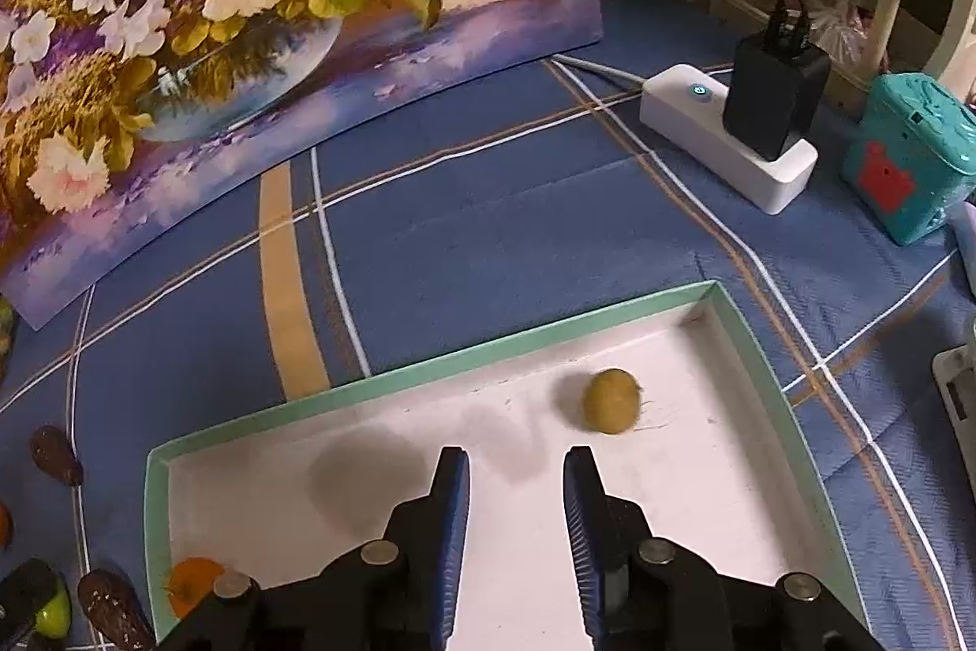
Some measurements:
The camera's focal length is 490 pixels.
[request] Between the claim that the small yellow-brown fruit at (613, 401) is further left than the orange at (192, 585) and the claim that the orange at (192, 585) is further left than the small yellow-brown fruit at (613, 401), which is correct, the second claim or the first claim?
[reply] The second claim.
[request] Reading the photo as a north-up map, which of the orange at (192, 585) or the small yellow-brown fruit at (613, 401) would you reach first when walking in from its northern edge?
[reply] The small yellow-brown fruit.
[request] If this photo were rotated 90 degrees counterclockwise, would the orange at (192, 585) end up nearer the bottom or top?
[reply] Bottom.
